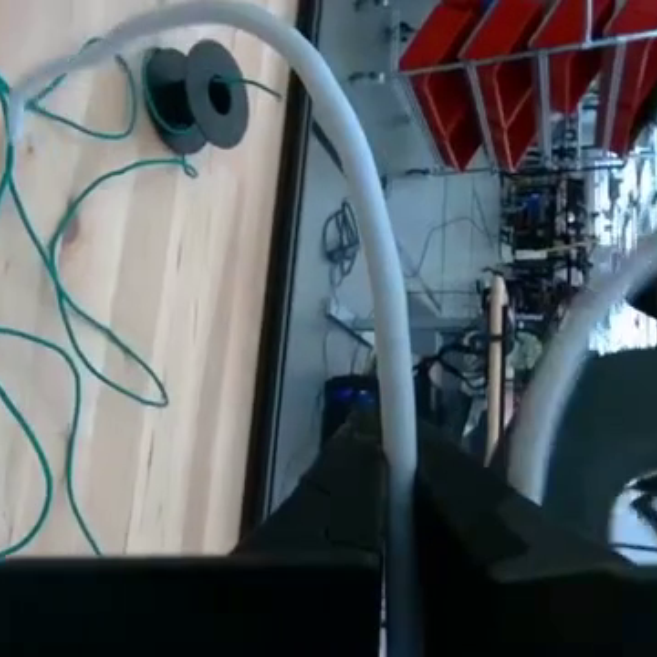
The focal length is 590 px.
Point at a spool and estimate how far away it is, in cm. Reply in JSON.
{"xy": [198, 99], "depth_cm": 36.5}
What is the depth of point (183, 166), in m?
0.407
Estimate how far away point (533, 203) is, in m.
4.405
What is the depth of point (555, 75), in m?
2.853
